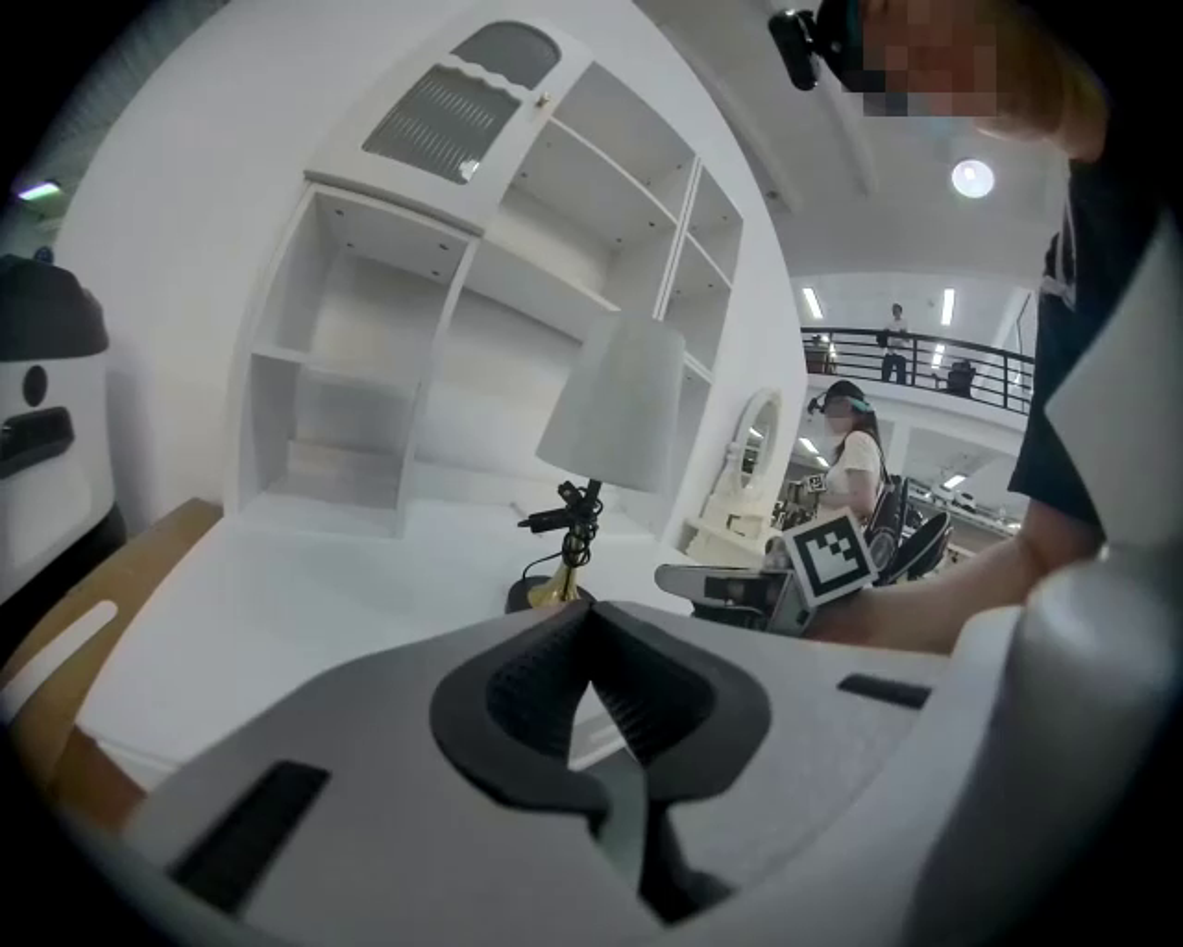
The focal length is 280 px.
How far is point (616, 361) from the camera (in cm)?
26.3
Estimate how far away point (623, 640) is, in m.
0.083
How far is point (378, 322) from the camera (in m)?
0.458
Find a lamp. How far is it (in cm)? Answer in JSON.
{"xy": [614, 418], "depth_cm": 26.3}
